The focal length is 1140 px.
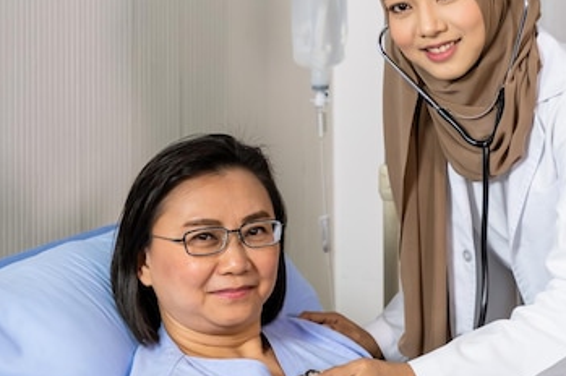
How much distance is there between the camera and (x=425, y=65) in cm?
172

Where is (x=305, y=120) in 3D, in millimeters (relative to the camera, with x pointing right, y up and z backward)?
(61, 180, -3060)

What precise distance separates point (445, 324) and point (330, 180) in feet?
4.73

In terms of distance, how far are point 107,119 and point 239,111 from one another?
58 centimetres

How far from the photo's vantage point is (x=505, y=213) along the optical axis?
1818 millimetres

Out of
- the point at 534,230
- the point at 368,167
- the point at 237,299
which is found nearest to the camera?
the point at 237,299

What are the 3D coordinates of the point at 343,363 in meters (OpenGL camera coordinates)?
(0.08, -0.25, -1.61)

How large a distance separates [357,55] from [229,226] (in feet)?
5.93

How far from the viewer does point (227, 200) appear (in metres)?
1.49

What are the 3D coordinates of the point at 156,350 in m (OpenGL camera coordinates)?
(-0.16, -0.21, -1.49)

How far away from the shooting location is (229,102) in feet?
8.36

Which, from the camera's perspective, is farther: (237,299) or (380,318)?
(380,318)

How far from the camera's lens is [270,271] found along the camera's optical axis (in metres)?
1.51

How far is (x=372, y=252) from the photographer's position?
131 inches

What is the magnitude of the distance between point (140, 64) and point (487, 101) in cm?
71

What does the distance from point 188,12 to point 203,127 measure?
246mm

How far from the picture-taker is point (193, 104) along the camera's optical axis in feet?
7.83

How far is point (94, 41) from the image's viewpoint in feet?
6.56

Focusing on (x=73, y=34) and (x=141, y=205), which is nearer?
(x=141, y=205)

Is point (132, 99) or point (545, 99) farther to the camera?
point (132, 99)

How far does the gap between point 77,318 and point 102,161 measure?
668 mm

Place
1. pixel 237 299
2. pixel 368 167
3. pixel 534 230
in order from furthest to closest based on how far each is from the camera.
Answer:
pixel 368 167 → pixel 534 230 → pixel 237 299

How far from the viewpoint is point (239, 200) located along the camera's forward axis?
1499 mm
